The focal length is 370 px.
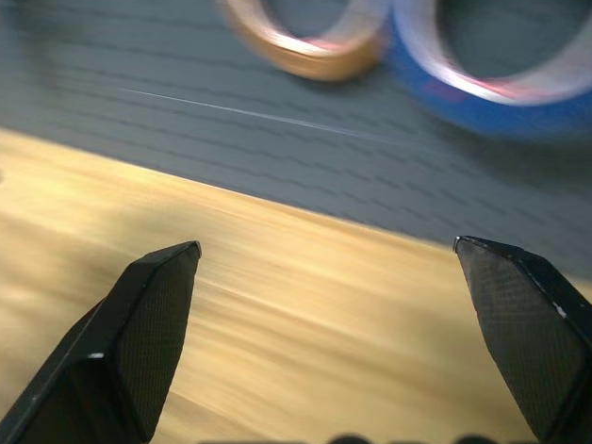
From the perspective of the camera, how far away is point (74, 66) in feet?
1.018

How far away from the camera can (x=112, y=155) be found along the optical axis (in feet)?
1.259

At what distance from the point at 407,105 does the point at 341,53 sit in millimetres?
50

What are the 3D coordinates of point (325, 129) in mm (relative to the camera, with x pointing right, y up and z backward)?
(21, 64, -257)

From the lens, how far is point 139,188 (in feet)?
1.186

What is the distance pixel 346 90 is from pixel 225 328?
185 mm

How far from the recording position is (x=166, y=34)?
25.0 centimetres

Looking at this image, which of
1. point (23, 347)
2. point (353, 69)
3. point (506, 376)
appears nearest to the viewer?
point (506, 376)

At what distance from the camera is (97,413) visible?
0.203 feet

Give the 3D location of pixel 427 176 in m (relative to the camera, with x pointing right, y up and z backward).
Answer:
(0.090, 0.031, -0.255)

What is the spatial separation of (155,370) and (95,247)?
0.939 ft

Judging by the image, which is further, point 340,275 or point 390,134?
point 340,275

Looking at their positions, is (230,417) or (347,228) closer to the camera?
(230,417)

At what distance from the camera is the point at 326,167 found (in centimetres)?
28.3

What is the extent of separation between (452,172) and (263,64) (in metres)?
0.142

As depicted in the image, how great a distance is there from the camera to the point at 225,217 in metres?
0.334

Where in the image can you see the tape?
(485, 97)

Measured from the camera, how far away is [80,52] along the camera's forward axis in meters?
0.295
